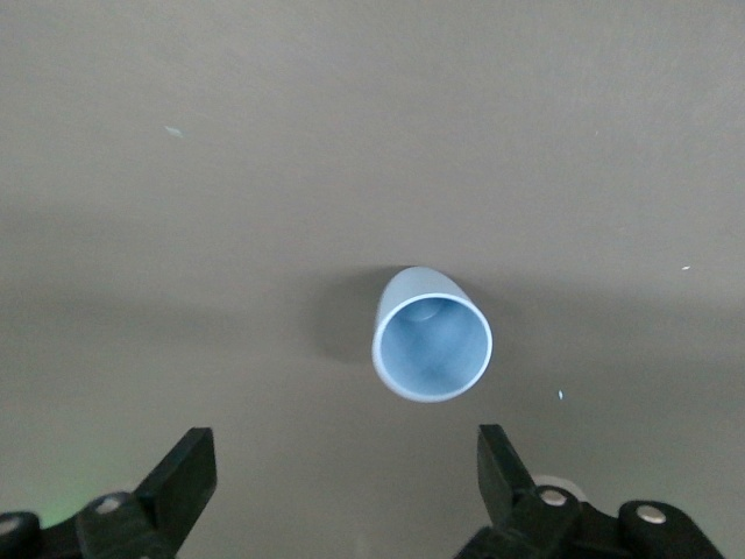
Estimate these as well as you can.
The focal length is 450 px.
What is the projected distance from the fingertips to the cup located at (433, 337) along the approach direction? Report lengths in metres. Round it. 0.22 metres.
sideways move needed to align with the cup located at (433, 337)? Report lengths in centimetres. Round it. Right 6 centimetres.
